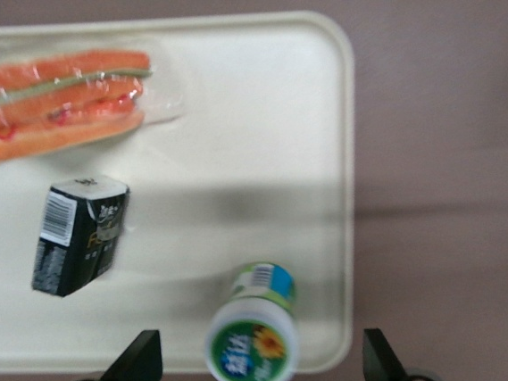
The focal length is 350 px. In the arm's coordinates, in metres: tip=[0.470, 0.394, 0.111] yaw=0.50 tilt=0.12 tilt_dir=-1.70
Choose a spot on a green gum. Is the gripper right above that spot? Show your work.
Green gum: at (252, 344)
Where the gripper would land: (285, 249)
Error right in the image ≈ -0.014 m
Error up in the image ≈ -0.029 m
Image right, in the arm's axes = (cos(yaw), sin(yaw)) = (cos(0.50), sin(0.50)) = (0.878, 0.479)
Image up, in the arm's axes = (-sin(yaw), cos(yaw)) = (-0.479, 0.878)
Move = error right × image right + error up × image up = -0.014 × (0.878, 0.479) + (-0.029) × (-0.479, 0.878) = (0.002, -0.032) m
Target = tip + move = (0.470, 0.394) + (0.002, -0.032) = (0.472, 0.362) m
Distance to move = √(0.002² + (-0.032)²) = 0.032 m
Lined up (within 0.02 m)? 0.032 ≥ 0.02, so no
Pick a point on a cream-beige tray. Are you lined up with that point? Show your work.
Cream-beige tray: at (248, 134)
Where the gripper would land: (285, 249)
Error right in the image ≈ -0.024 m
Error up in the image ≈ 0.088 m
Image right, in the arm's axes = (cos(yaw), sin(yaw)) = (cos(0.50), sin(0.50)) = (0.878, 0.479)
Image up, in the arm's axes = (-sin(yaw), cos(yaw)) = (-0.479, 0.878)
Move = error right × image right + error up × image up = -0.024 × (0.878, 0.479) + 0.088 × (-0.479, 0.878) = (-0.063, 0.066) m
Target = tip + move = (0.470, 0.394) + (-0.063, 0.066) = (0.407, 0.460) m
Distance to move = √((-0.063)² + 0.066²) = 0.091 m
Lined up (within 0.02 m)? 0.091 ≥ 0.02, so no
